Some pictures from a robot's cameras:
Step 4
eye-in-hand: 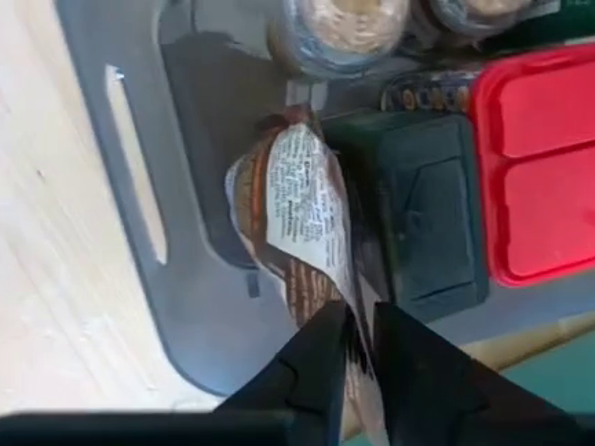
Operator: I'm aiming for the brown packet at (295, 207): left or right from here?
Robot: left
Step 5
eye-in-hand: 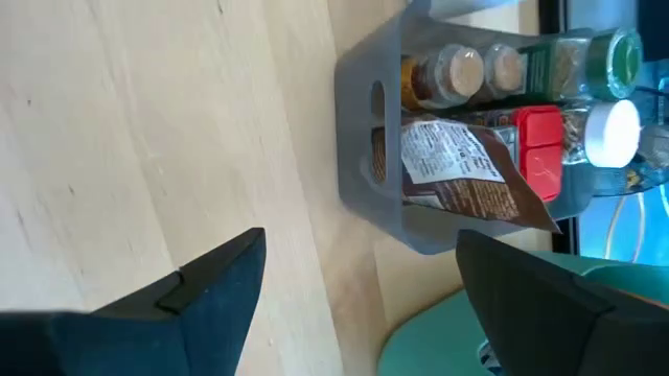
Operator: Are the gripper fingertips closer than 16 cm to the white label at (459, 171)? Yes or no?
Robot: yes
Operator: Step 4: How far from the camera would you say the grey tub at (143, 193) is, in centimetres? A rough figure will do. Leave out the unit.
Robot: 19
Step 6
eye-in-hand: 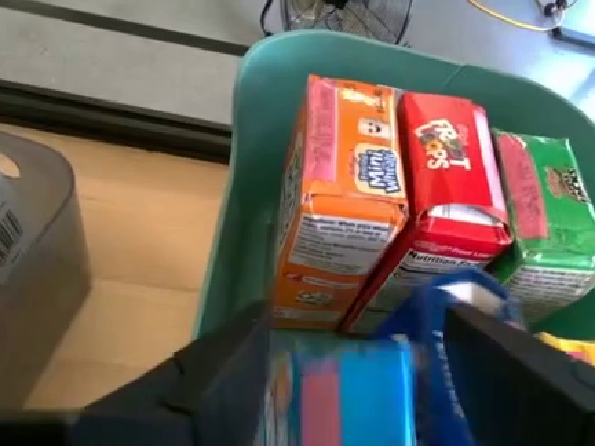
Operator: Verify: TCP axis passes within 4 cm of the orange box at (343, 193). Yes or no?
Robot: yes
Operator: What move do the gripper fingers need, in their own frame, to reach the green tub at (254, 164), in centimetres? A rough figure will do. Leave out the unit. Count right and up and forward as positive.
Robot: (-5, 1, 14)
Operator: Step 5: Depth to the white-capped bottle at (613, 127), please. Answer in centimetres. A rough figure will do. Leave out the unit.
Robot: 21
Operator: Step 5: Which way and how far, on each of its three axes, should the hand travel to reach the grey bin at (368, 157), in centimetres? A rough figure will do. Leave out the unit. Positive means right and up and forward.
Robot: (1, 0, 10)
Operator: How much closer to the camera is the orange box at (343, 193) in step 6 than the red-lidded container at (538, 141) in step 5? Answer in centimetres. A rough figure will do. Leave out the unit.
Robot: 6
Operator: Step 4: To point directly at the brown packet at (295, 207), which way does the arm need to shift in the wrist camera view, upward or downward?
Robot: up
